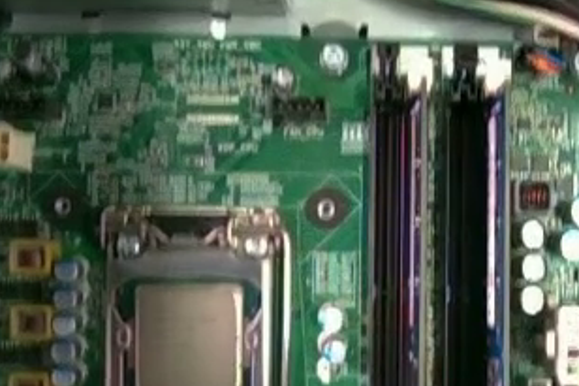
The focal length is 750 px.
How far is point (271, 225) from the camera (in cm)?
21.1
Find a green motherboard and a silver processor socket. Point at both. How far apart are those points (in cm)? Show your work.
Green motherboard: at (252, 115), depth ≈ 21.4 cm
Silver processor socket: at (185, 343), depth ≈ 20.6 cm
Offset in the image plane ≈ 6.6 cm
Depth offset = 21.4 − 20.6 = 0.8 cm
Total distance = √(offset in the image plane² + depth offset²) = √(6.6² + 0.8²) = 6.6 cm
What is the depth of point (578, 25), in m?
0.21
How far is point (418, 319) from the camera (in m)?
0.21
